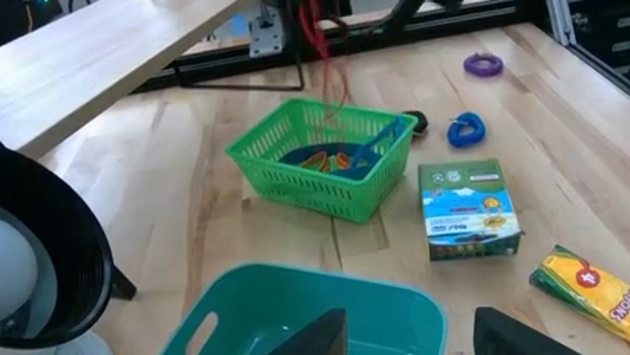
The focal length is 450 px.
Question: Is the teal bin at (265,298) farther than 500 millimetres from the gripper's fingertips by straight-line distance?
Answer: No.

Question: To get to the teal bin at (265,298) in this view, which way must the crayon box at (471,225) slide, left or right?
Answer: Left.

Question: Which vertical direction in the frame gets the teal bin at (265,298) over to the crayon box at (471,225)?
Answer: Up.

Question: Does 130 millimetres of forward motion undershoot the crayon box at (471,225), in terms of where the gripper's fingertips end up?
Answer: Yes.

